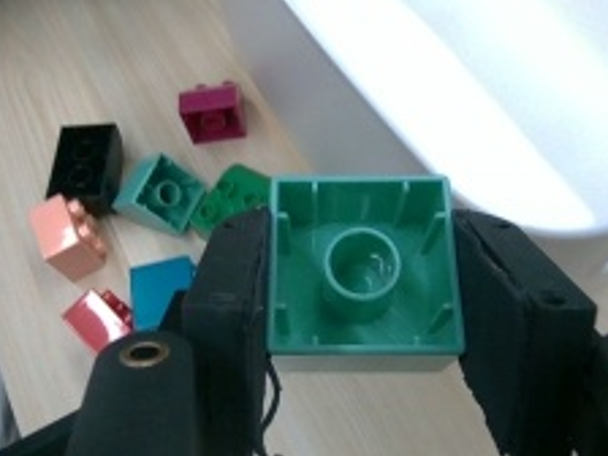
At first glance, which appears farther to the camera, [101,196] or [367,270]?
[101,196]

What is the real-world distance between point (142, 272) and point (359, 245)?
0.195 m

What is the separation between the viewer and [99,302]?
0.885 feet

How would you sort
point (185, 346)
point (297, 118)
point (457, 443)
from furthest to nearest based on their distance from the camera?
point (297, 118) > point (457, 443) > point (185, 346)

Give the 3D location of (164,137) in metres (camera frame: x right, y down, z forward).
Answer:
(-0.082, -0.053, 0.346)

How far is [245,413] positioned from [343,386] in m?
0.205

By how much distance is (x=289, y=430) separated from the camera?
26.9cm

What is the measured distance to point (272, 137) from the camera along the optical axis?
0.339m

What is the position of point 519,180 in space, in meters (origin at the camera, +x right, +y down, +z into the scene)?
(0.112, -0.025, 0.305)

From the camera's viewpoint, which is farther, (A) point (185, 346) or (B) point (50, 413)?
(B) point (50, 413)

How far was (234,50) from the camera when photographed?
369mm

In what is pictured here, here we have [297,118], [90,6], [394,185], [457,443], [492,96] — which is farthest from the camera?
[90,6]

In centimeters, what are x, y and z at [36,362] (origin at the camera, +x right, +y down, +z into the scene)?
(-13.3, 6.7, 29.4)

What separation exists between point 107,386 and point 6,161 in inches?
13.00

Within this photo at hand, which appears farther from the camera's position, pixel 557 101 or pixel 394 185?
pixel 557 101

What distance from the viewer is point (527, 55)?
338mm

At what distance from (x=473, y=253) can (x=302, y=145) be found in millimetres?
232

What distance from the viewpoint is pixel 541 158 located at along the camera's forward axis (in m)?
0.309

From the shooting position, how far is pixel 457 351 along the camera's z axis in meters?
0.091

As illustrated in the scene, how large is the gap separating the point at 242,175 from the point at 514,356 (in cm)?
24.5

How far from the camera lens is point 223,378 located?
2.96 inches

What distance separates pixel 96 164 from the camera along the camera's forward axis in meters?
0.322

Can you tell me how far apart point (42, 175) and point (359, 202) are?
0.288 m
